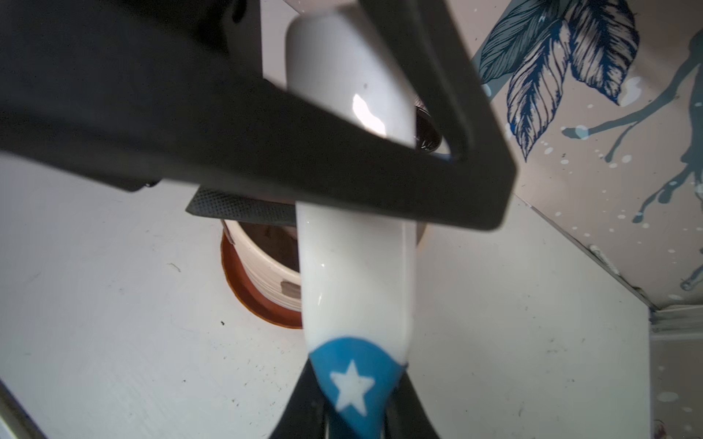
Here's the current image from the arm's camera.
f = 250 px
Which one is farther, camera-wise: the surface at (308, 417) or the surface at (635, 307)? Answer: The surface at (635, 307) is further.
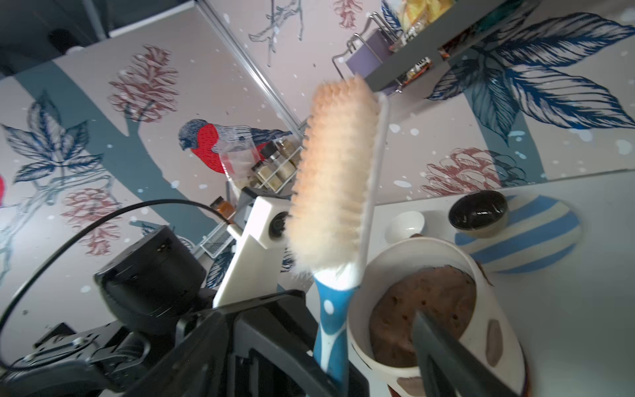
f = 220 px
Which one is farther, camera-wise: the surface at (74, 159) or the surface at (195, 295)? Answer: The surface at (74, 159) is further.
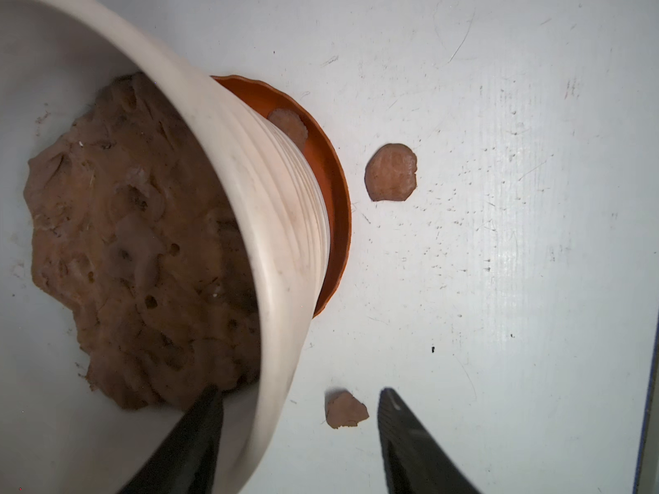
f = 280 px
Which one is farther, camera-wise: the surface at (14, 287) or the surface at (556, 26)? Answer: The surface at (556, 26) is further.
